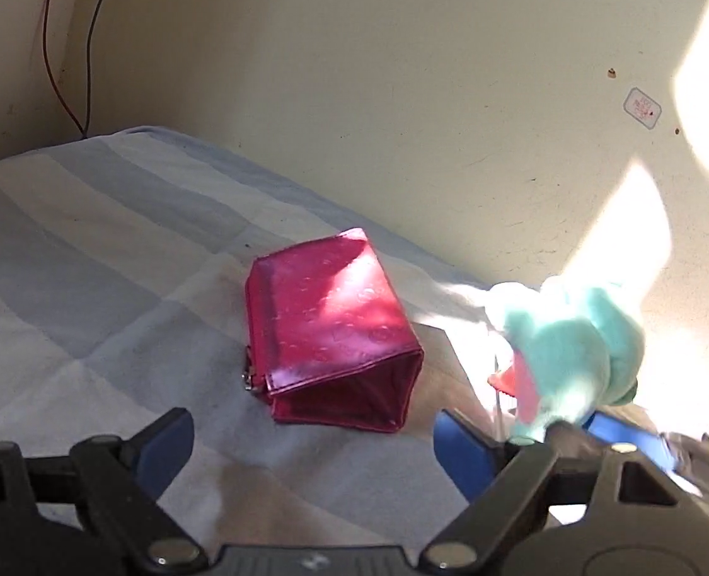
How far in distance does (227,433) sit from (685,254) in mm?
425

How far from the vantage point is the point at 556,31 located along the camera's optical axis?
324 millimetres

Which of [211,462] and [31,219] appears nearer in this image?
[211,462]

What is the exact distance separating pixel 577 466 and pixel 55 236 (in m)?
0.266

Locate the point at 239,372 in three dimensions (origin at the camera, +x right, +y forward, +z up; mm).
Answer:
(-52, 206, -38)

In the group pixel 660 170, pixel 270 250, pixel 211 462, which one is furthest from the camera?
pixel 660 170

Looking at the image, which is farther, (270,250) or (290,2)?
(290,2)

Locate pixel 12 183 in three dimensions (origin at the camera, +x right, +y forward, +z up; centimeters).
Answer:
(-22.1, 24.3, 7.2)

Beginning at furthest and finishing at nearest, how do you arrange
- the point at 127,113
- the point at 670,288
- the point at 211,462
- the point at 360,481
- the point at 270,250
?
the point at 127,113 > the point at 670,288 > the point at 270,250 > the point at 360,481 > the point at 211,462

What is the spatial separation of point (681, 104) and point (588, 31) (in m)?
0.104

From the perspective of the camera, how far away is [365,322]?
7.97 inches

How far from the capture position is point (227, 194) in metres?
0.352

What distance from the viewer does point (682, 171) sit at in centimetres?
33.9

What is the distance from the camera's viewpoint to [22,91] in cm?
38.8

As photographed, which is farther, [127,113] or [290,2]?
[127,113]

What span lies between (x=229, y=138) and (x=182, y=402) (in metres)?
0.324

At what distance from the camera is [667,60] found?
0.993 ft

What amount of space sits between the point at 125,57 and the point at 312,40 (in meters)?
0.208

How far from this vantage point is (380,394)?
20.2cm

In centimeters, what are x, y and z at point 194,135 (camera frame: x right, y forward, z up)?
(-15.9, 43.9, 15.6)

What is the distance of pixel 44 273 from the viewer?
0.659 ft

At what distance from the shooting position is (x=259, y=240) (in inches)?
12.33

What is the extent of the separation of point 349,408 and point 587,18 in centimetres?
35.7
